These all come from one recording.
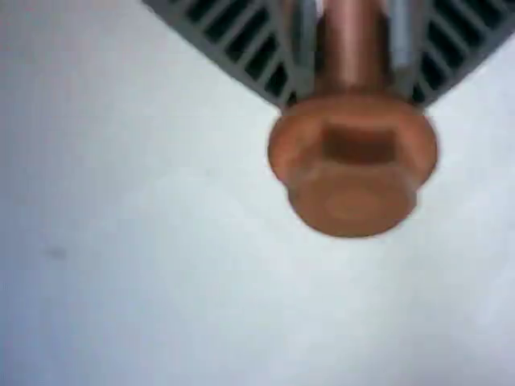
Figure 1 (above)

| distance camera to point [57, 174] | 0.175 m |
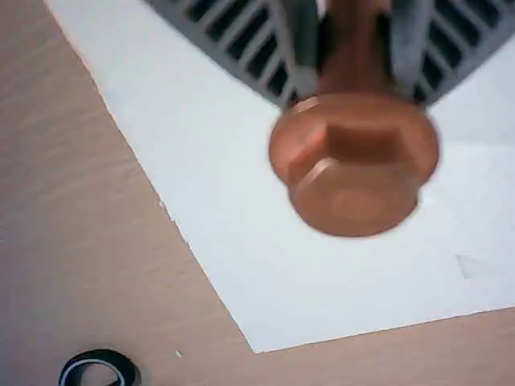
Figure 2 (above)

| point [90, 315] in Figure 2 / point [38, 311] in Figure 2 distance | 0.030 m |
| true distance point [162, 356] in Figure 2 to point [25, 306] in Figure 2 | 0.087 m |
